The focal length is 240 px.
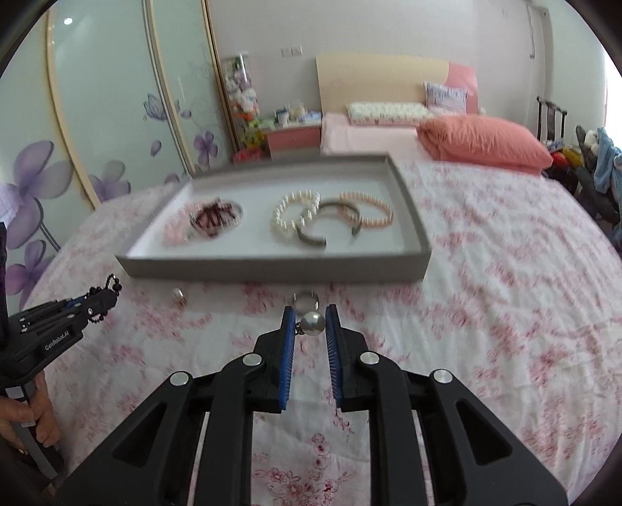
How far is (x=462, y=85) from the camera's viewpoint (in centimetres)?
143.3

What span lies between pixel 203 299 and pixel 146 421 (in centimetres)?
16.4

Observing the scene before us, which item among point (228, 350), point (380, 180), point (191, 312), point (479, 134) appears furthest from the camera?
point (479, 134)

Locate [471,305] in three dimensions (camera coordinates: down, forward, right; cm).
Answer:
(4.3, 15.9, 13.0)

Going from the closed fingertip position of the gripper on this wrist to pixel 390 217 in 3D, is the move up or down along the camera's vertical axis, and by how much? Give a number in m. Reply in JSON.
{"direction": "up", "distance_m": 0.074}

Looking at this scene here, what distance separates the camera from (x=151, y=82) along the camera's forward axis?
36.22 inches

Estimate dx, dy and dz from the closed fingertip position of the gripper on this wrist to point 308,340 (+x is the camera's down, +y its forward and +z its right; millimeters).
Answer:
(26, 33, -3)

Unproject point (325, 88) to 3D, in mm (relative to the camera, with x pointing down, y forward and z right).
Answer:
(-1385, 1686, 129)

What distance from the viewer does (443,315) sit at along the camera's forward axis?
0.523 ft

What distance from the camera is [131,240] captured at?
239 millimetres

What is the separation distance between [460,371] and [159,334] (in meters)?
0.24

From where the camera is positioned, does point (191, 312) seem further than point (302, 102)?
No

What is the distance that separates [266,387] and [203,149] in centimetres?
192.8

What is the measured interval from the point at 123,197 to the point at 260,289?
53.1 cm

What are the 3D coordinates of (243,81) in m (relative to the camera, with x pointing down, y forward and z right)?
(-1.417, 1.564, -0.560)

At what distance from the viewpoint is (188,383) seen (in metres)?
0.06

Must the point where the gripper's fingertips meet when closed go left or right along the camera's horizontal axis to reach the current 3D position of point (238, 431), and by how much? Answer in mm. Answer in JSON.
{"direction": "left", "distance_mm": 20}

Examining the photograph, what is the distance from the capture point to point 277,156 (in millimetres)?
1883

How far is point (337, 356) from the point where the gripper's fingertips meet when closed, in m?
0.05

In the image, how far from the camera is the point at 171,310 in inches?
7.64

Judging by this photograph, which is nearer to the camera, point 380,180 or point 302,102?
point 380,180

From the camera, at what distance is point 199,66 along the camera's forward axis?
4.368 feet

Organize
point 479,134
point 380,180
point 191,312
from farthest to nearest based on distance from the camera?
point 479,134
point 380,180
point 191,312

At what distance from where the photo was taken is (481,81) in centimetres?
140.0

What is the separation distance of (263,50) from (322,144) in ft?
3.93

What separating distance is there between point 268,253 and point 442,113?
197.8cm

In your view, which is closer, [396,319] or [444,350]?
[444,350]
